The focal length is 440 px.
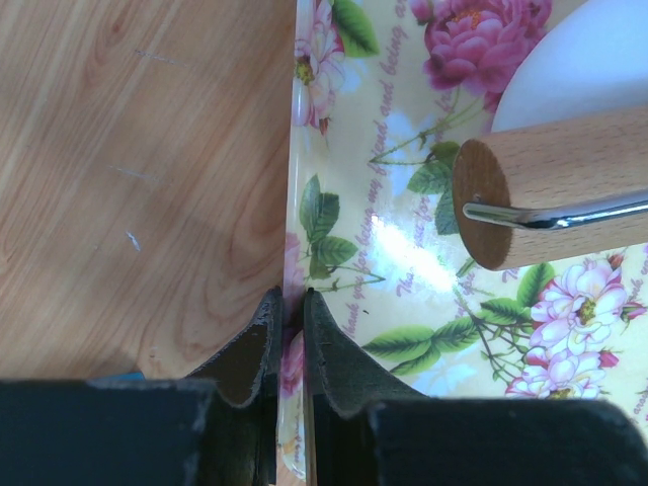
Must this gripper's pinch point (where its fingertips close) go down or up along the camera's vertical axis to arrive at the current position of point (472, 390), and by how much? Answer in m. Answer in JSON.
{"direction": "down", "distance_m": 0.038}

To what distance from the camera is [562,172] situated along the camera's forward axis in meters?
0.092

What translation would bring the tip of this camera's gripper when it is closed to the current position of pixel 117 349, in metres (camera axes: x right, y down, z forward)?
(-0.066, 0.021, 0.008)

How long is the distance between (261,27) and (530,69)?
0.074 metres

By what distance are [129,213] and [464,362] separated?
130mm

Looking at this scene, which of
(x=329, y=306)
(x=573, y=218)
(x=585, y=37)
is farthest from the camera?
(x=329, y=306)

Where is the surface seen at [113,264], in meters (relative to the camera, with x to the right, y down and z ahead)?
(-0.072, 0.007, 0.145)

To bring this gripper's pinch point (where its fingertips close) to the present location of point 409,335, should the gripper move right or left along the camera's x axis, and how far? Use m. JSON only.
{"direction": "right", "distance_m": 0.041}

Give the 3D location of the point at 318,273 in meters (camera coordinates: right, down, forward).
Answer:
(-0.002, 0.010, 0.148)

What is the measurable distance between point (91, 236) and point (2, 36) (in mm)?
62

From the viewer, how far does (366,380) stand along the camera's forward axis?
0.077m

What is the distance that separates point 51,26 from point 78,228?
60mm

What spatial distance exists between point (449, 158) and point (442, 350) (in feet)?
0.232

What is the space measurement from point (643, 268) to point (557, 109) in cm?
7.5

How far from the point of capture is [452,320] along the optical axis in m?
0.157

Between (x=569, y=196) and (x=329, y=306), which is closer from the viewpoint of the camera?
(x=569, y=196)

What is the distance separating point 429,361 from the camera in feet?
0.537

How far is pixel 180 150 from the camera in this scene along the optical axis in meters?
0.132

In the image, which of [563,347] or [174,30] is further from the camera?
[563,347]

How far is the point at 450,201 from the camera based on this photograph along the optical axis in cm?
14.1

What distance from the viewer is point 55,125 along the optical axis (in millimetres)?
127

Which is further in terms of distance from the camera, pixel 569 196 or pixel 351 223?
pixel 351 223

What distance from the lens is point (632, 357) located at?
0.168 meters

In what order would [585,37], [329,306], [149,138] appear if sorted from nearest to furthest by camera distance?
[585,37] → [149,138] → [329,306]

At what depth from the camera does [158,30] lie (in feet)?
0.393

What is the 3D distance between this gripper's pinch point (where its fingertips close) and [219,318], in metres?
0.029

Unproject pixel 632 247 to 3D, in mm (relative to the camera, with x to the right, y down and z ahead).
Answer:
(102, 2, 150)
